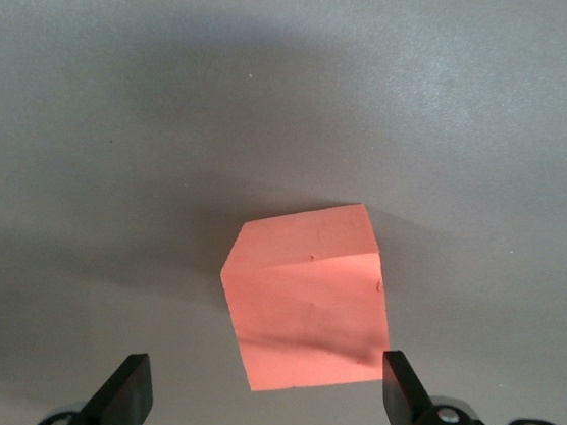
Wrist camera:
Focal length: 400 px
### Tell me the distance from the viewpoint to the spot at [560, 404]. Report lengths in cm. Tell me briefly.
23.1 cm.

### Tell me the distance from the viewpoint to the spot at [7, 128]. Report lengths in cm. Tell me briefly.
20.4 cm.

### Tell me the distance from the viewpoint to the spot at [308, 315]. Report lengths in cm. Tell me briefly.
15.6 cm.

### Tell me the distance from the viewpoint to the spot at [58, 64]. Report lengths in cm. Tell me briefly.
19.2 cm.

